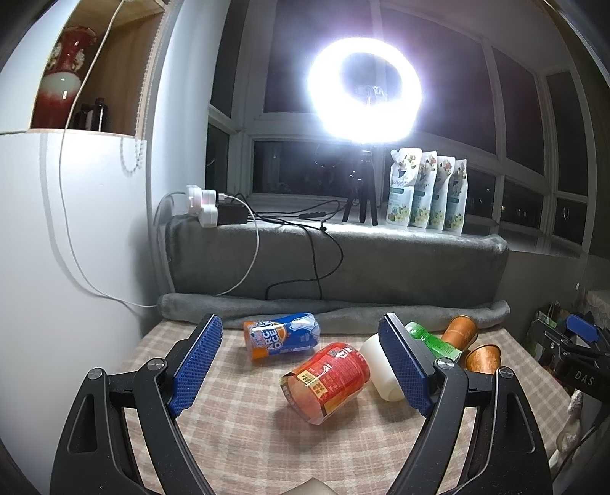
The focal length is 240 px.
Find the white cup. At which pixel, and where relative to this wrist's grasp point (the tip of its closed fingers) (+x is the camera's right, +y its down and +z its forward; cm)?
(376, 366), offset (10.9, 12.7, 16.8)

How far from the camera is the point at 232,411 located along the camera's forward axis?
25.7 centimetres

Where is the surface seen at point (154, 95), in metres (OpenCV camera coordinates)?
(-0.326, -0.355, 0.360)

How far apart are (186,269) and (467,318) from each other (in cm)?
59.7

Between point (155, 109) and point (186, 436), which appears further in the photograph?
point (155, 109)

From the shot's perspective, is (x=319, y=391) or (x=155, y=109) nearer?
(x=319, y=391)

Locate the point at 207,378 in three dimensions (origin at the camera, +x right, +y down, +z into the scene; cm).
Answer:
(-14.4, 19.5, 30.8)

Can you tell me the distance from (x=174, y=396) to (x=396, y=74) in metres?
0.697

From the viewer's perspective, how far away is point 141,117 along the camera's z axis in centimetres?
35.2

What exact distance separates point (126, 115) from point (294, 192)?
0.960 meters

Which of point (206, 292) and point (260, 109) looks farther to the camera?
point (260, 109)

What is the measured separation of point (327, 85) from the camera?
1.392ft

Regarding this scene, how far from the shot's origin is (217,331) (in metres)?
0.110

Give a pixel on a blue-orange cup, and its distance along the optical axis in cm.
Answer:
(282, 335), 36.2 cm

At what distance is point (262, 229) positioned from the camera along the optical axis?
0.449m

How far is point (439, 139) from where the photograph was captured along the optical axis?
3.449 feet

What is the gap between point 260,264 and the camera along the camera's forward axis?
1.523 ft

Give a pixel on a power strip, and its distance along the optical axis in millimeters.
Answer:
(206, 206), 433 millimeters

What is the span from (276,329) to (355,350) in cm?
13.6

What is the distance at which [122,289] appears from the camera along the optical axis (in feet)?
1.220

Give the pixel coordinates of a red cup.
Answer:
[326,381]
